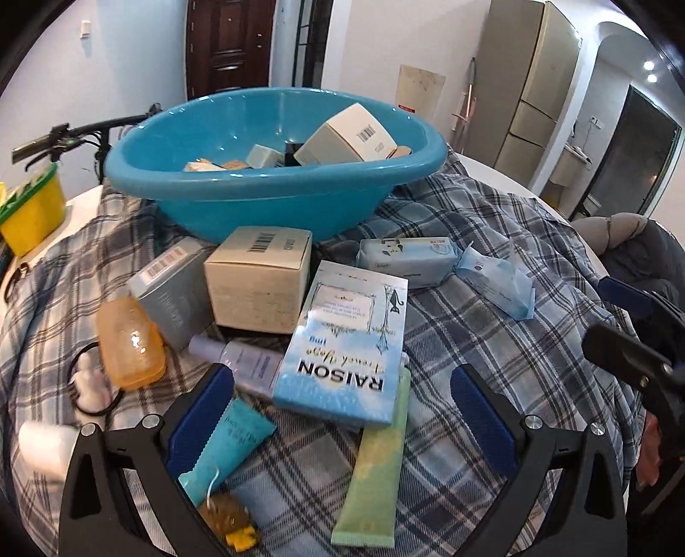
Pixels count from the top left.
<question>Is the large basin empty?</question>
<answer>No, it has items inside</answer>
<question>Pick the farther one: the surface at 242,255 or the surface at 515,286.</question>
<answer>the surface at 515,286</answer>
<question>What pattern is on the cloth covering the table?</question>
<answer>Plaid</answer>
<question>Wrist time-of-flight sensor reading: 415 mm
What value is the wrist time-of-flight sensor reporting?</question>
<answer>415 mm</answer>
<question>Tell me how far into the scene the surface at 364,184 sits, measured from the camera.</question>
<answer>5.2 in</answer>
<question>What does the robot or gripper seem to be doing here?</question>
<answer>Sorting items into a basin</answer>
